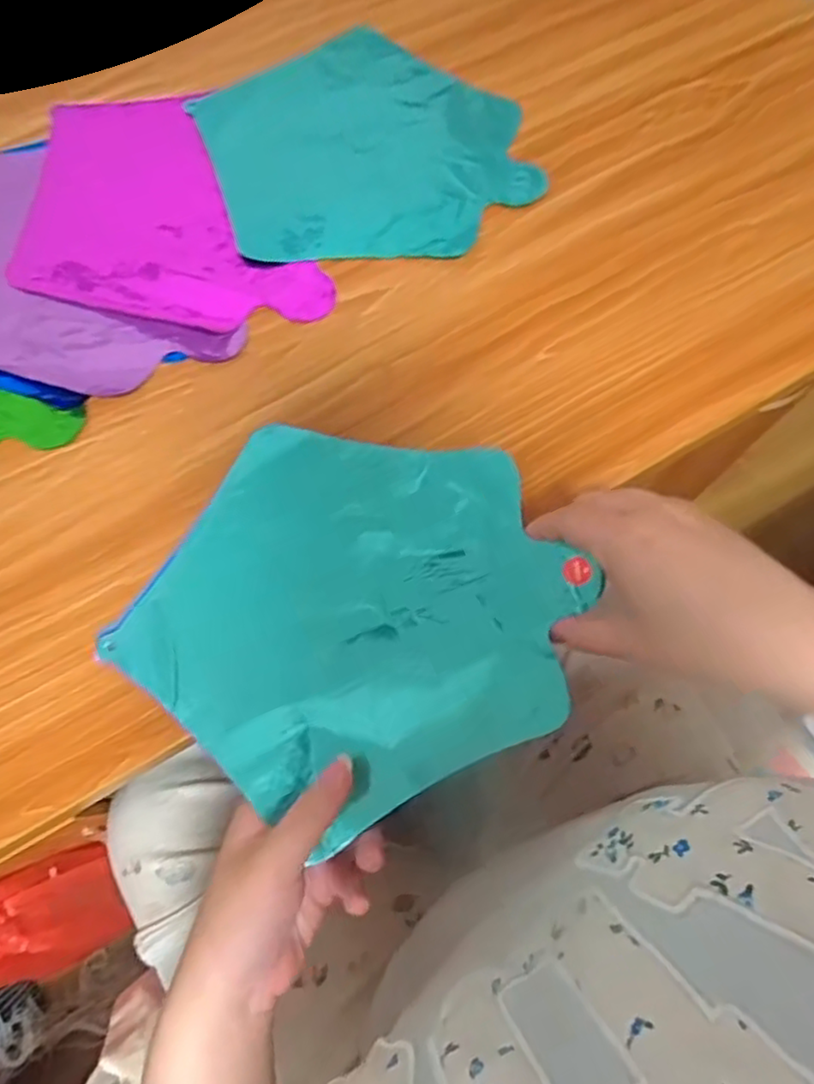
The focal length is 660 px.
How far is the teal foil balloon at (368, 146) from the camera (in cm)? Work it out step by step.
Opposite edges: (214, 171), (547, 174)
Real size ≈ 24.8 cm
Size in pixels = √((547 − 214)² + (174 − 171)²) = 333 px
Distance = focal length × real size ÷ size in pixels = 660 × 24.8 ÷ 333 = 49.2 cm
